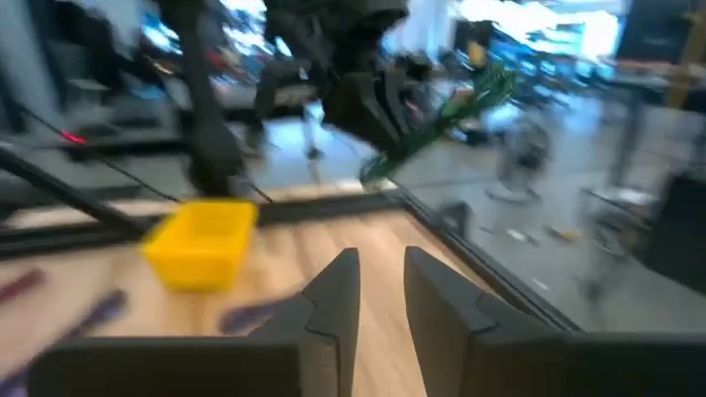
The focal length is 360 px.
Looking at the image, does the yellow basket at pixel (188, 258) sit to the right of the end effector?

no

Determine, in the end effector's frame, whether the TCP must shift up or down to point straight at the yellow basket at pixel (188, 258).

down

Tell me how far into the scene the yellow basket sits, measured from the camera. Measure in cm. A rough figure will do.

45 cm

